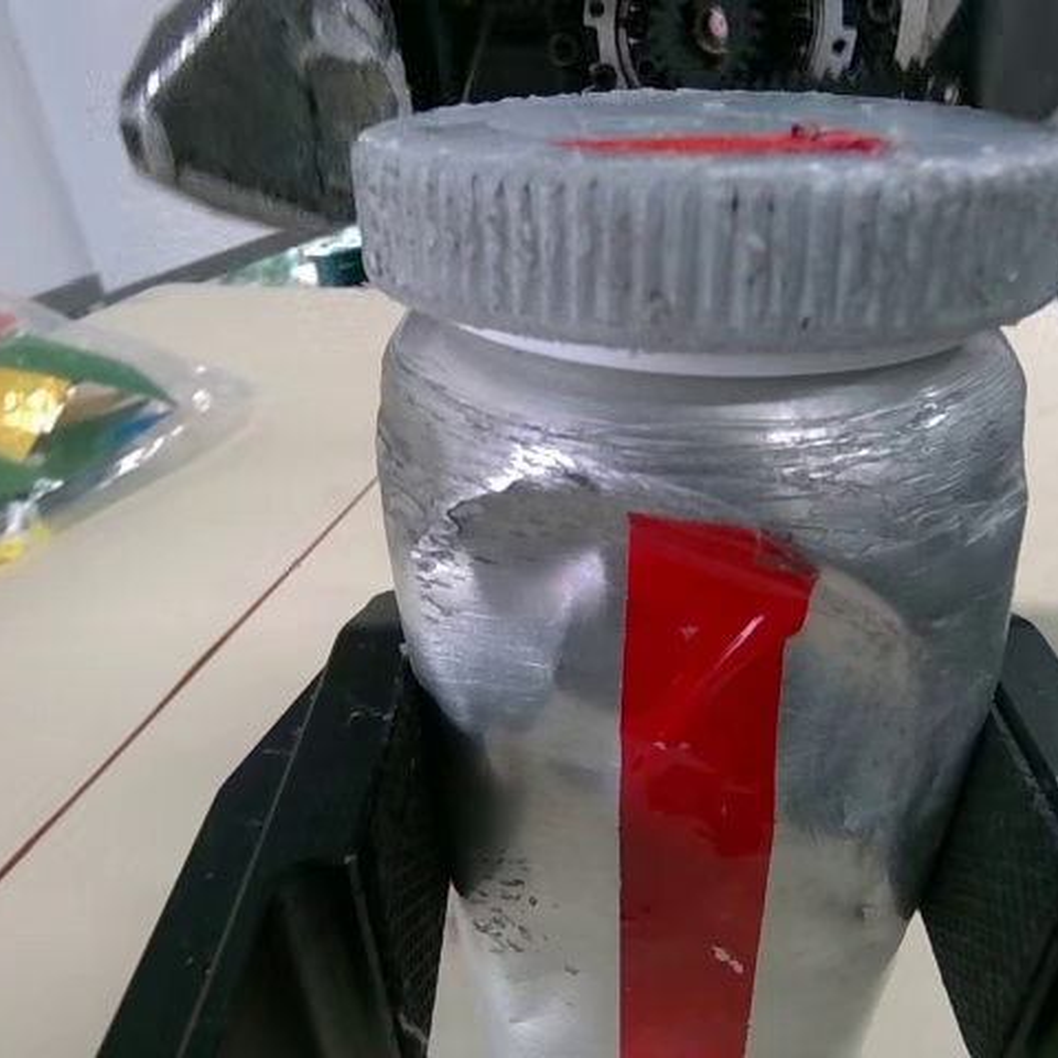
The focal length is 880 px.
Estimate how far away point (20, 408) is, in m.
0.368
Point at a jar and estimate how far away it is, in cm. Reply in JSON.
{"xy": [702, 662], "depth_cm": 5.8}
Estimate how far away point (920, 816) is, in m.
0.067
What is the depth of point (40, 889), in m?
0.233
